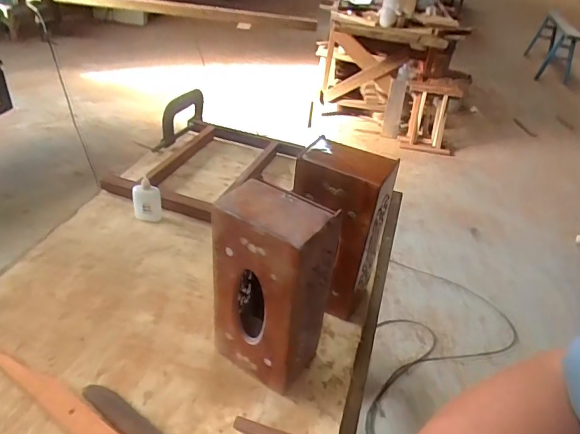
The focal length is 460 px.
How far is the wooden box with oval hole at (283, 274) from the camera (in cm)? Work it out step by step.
Edges: (286, 190), (250, 374)
Real size ≈ 24.5 cm
Size in the image = sqrt((286 - 250)^2 + (374 - 190)^2) = 187 px
Distance from the camera = focal length * real size / size in the image = 460 * 24.5 / 187 = 60.3 cm
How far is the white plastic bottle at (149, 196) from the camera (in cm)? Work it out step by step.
Edges: (144, 176), (149, 222)
Real size ≈ 8.8 cm
Size in the image = sqrt((149 - 144)^2 + (222 - 176)^2) = 46 px
Distance from the camera = focal length * real size / size in the image = 460 * 8.8 / 46 = 88.0 cm
